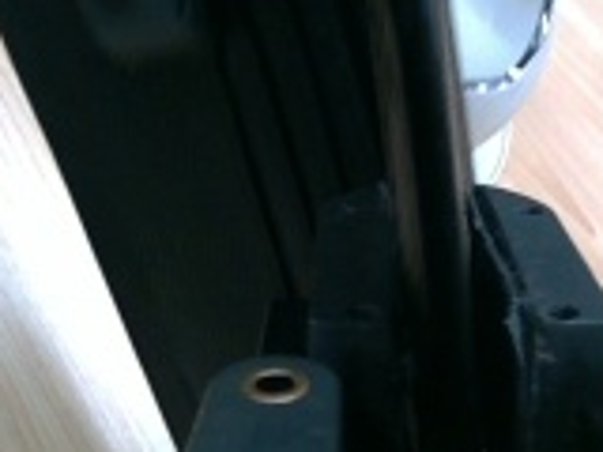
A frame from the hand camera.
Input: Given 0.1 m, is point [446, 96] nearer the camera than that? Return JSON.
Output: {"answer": true}
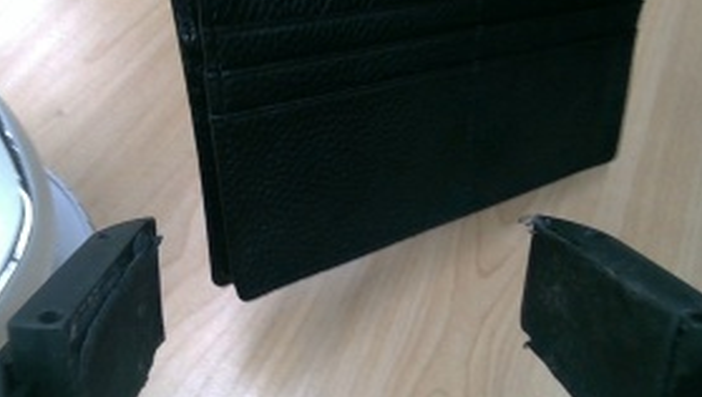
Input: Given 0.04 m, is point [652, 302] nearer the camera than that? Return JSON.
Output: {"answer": false}
